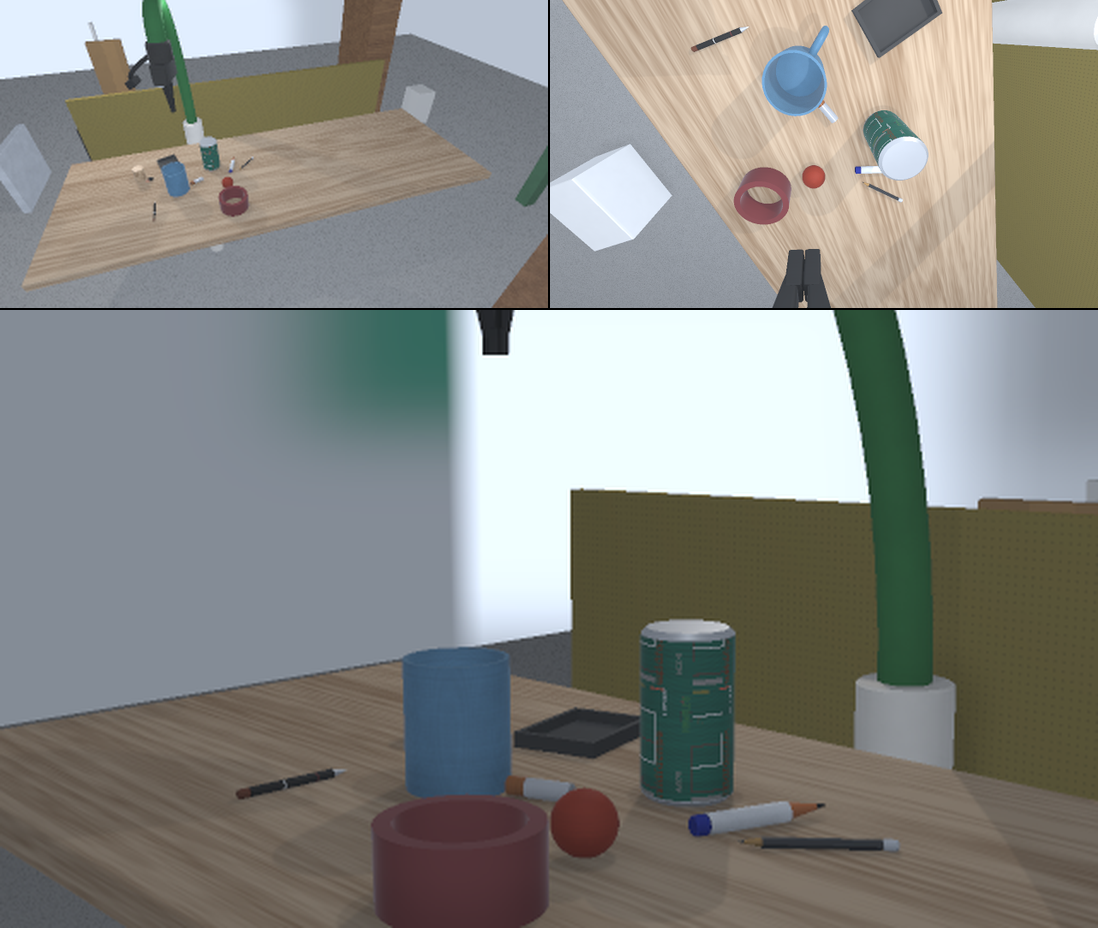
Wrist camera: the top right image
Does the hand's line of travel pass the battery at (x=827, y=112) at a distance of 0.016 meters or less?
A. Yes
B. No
B. No
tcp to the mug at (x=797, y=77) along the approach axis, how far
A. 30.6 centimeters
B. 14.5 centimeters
A. 30.6 centimeters
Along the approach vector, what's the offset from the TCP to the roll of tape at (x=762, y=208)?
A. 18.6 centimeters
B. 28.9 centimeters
B. 28.9 centimeters
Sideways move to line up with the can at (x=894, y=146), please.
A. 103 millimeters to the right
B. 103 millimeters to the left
A. 103 millimeters to the right
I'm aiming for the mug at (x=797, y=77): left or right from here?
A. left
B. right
A. left
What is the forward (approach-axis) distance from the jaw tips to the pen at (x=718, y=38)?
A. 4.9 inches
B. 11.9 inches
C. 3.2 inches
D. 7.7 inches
B. 11.9 inches
